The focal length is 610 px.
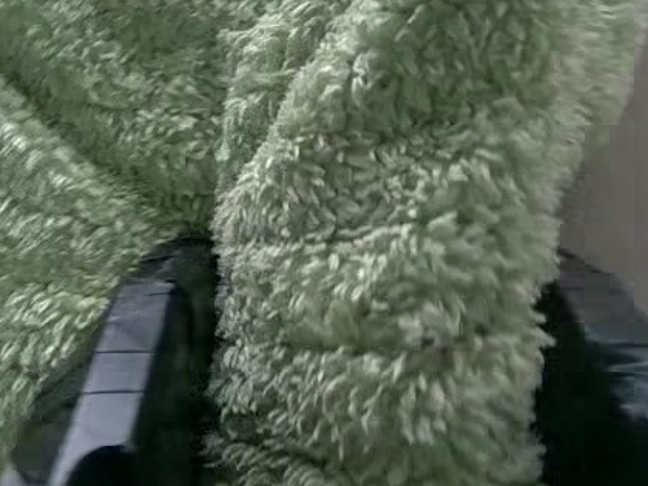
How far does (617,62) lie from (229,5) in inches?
2.31

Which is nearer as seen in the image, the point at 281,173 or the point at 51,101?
the point at 281,173

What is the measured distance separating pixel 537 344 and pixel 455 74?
3.0 centimetres

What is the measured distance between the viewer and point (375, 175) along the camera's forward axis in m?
0.064

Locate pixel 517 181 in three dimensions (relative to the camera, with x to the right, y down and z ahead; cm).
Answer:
(1.9, -0.6, 6.2)

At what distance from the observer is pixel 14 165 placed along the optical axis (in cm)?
9.0

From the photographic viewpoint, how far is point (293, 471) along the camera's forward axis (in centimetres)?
6.8

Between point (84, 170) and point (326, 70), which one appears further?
point (84, 170)

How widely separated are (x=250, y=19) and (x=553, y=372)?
5.9 cm

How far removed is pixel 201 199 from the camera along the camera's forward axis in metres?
0.090

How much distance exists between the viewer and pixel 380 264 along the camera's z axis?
6.2 cm

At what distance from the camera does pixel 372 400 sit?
0.062 meters

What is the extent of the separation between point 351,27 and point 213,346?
1.68 inches

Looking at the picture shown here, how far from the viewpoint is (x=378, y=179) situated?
64 mm

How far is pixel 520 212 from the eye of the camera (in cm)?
6.2

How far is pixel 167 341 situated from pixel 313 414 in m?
0.018

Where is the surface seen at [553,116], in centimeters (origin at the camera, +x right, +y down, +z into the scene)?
(2.3, -1.3, 6.3)

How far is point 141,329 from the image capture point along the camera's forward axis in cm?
6.8

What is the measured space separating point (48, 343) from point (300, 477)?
0.041 m

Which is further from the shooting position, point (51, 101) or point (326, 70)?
point (51, 101)

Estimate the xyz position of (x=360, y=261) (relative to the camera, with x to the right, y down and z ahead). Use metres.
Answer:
(0.004, 0.002, 0.064)
